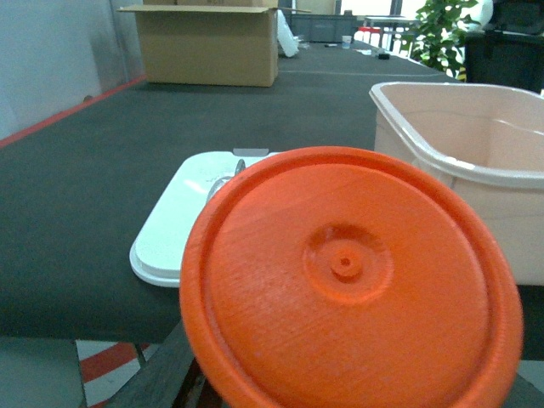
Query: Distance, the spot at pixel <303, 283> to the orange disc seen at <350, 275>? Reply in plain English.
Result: Between the spot at pixel <303, 283> and the orange disc seen at <350, 275>, the distance is 0.9 centimeters.
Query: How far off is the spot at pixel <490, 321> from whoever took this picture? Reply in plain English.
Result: Along the camera's viewing axis, the spot at pixel <490, 321> is 6.2 centimeters out.
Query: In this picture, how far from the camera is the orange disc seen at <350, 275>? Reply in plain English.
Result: The estimated depth of the orange disc seen at <350, 275> from the camera is 6.6 centimeters.
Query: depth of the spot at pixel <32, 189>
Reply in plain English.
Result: From the lens, the spot at pixel <32, 189> is about 54.4 centimeters away.
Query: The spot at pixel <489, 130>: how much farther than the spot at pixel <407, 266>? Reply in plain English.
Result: How much farther the spot at pixel <489, 130> is than the spot at pixel <407, 266> from the camera: 47.1 centimeters.
